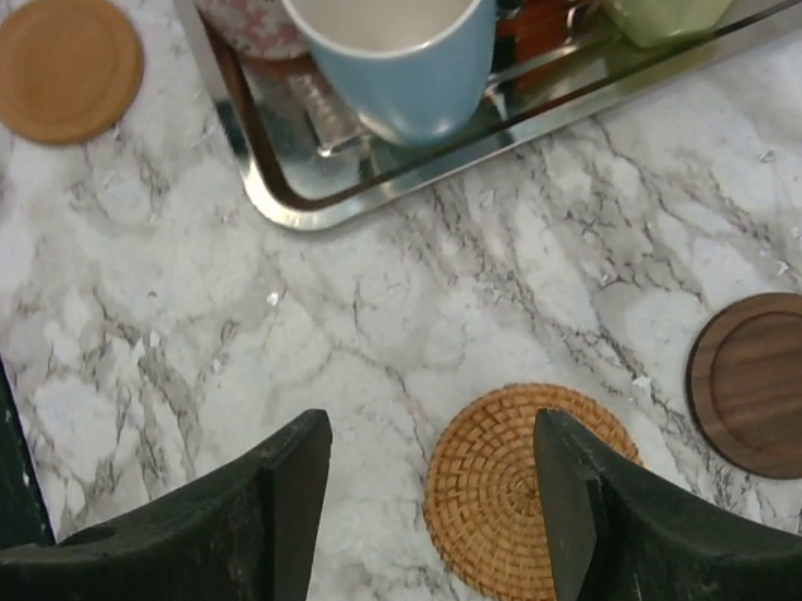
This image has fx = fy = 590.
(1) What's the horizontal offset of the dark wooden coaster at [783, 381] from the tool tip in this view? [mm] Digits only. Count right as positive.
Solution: 164
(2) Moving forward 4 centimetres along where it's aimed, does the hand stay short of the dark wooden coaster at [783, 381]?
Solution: yes
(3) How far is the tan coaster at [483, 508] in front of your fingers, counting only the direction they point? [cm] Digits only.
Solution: 4.0
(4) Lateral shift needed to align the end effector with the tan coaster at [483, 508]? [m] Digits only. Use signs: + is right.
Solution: 0.019
